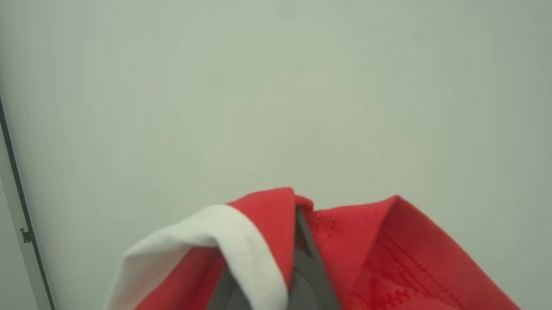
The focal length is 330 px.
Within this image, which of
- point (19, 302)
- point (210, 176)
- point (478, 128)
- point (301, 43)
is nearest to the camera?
point (478, 128)

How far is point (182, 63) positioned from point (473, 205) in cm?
49.2

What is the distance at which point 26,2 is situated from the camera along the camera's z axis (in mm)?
679

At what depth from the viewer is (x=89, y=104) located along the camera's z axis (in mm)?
665

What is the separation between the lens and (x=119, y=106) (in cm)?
63.7

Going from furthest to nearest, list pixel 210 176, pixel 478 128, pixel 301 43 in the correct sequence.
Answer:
pixel 210 176, pixel 301 43, pixel 478 128

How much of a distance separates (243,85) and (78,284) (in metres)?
0.644

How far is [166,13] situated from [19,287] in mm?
670

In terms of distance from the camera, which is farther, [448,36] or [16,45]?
[16,45]

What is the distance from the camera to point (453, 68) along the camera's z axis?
41.5cm

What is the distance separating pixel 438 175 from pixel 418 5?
217mm

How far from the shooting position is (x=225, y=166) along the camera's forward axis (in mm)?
566

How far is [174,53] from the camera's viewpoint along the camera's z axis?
572 mm

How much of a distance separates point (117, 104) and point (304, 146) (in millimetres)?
373

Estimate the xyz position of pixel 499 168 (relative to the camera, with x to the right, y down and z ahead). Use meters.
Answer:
(0.284, 0.016, 0.403)

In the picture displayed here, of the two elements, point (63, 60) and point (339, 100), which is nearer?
point (339, 100)

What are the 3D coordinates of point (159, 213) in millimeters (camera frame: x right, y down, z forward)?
(-226, 114, 638)

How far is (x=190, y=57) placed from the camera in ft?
1.840

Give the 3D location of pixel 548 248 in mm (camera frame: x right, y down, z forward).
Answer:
(352, 117, 387)

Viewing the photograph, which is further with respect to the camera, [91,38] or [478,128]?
[91,38]

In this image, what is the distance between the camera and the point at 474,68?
405 millimetres

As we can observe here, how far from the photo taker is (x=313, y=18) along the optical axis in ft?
1.560

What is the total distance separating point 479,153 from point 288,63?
0.290m
